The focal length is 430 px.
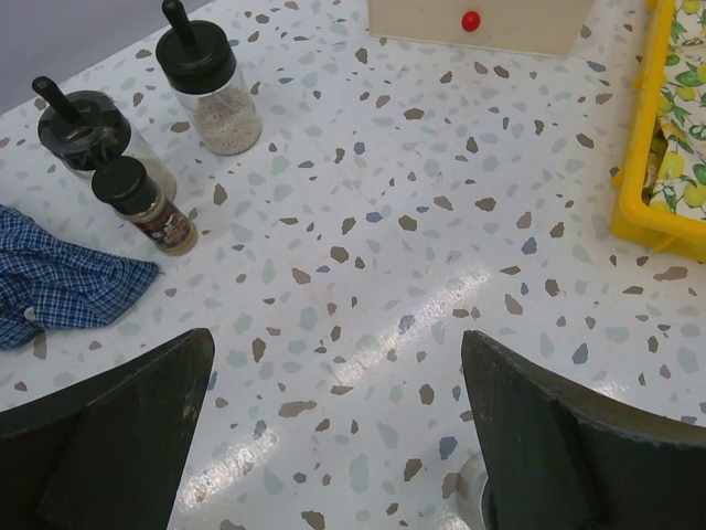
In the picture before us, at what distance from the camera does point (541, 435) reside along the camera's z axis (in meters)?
0.086

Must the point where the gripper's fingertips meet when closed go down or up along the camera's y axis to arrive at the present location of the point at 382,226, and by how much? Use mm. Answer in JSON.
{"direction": "up", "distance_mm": 64}

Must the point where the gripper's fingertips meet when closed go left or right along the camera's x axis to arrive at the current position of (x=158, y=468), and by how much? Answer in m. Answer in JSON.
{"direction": "left", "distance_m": 0.042}

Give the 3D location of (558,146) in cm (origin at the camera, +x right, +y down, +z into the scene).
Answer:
(20.0, -12.3, 43.0)

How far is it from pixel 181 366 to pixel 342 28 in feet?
1.636

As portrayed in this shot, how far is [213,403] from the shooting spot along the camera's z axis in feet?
1.163

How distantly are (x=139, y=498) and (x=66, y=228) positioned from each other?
41.7 centimetres

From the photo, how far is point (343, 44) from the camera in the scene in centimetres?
49.7

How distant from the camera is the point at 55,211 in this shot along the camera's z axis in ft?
1.416

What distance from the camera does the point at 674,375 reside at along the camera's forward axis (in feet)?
1.128

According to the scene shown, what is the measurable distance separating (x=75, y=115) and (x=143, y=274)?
0.138 metres

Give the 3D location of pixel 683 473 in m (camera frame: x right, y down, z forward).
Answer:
(0.038, 0.024, 0.050)

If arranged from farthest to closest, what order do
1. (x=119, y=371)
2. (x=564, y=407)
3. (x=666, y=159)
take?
(x=666, y=159) > (x=119, y=371) > (x=564, y=407)

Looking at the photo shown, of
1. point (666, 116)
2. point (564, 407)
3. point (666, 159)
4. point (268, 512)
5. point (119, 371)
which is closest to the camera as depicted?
point (564, 407)

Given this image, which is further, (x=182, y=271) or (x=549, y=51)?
(x=549, y=51)

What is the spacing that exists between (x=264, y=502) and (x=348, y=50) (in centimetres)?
46.5

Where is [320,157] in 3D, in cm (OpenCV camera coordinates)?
(-4.0, -11.4, 44.0)

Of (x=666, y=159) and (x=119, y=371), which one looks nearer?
(x=119, y=371)

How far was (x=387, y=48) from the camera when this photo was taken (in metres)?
0.491

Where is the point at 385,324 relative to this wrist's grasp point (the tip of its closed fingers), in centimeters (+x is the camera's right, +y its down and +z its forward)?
(3.0, 2.3, 22.4)

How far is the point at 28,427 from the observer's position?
6.7 cm

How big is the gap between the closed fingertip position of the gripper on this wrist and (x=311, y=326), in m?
0.230

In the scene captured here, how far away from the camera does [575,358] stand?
353mm

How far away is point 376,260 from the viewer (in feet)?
1.295

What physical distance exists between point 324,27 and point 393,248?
301 mm

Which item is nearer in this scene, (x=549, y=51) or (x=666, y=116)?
(x=666, y=116)

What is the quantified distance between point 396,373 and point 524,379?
26.7 cm
